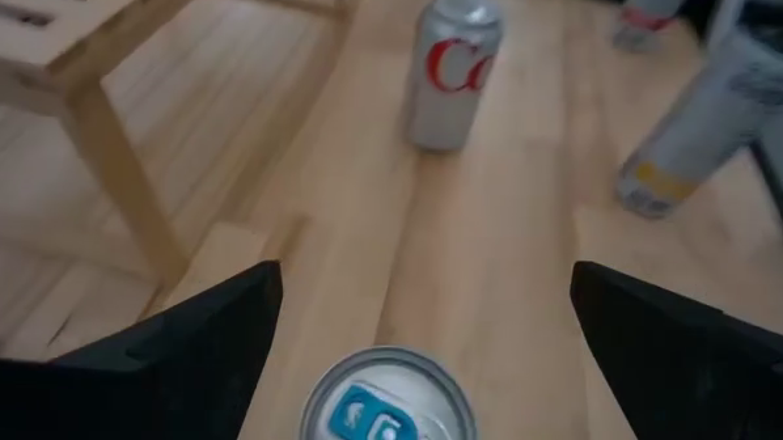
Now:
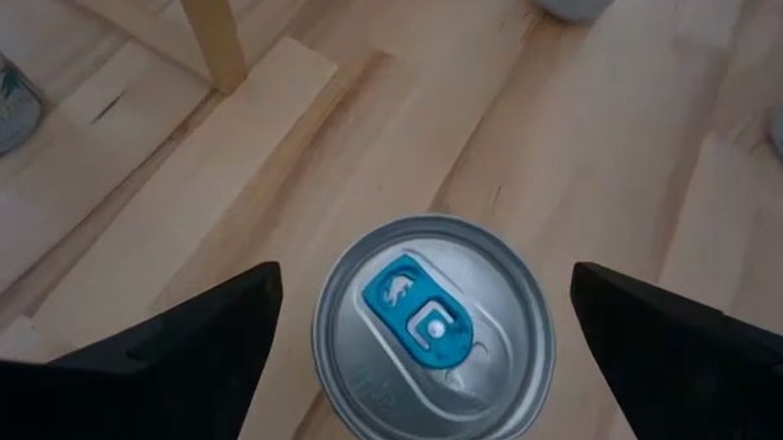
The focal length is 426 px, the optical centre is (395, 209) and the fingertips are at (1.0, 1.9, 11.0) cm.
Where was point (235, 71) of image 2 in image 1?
[176, 266]
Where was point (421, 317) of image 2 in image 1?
[376, 429]
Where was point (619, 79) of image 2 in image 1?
[496, 184]
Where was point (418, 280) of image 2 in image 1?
[367, 402]
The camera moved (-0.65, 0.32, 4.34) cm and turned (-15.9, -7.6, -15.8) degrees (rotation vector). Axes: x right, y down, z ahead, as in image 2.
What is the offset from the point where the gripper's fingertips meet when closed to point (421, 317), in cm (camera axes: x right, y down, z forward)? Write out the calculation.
In image 1: (376, 429)
Lens distortion: small
With the camera's turn undone = (376, 429) rotated by (15.9, 7.6, 15.8) degrees = (393, 291)
Parallax in x = 393 - 421 = -28 px
Pixels from centre = 393 - 395 = -2 px
Depth = (focal length · move right - pixels from centre · move ahead) / parallax = (426 · (-0.65) - (-2) · 4.34) / (-28) = (-276.9 - (-8.68)) / (-28) = -268.22 / (-28) = 9.6 cm
Right of the camera = (x - centre x) · depth / focal length = (421 - 395) · 9.6 / 426 = 0.6 cm
Down from the camera = (y - centre y) · depth / focal length = (317 - 209) · 9.6 / 426 = 2.4 cm
From the fingertips = (right, down, depth) - fingertips = (0.6, 2.4, 9.6) - (1.0, 1.9, 11.0) = (-0.4, 0.5, -1.4) cm
Between the fingers? yes
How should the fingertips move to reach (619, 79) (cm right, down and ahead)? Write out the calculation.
In image 1: (496, 184)
Lens distortion: small, but the parallax is too slight for a reliable depth
Depth ≈ 29.5 cm
Right of the camera ≈ 15.7 cm
Down from the camera ≈ -9.1 cm
From the fingertips = (right, down, depth) - fingertips = (15.7, -9.1, 29.5) - (1.0, 1.9, 11.0) = (14.7, -11.0, 18.5) cm
Between the fingers? no
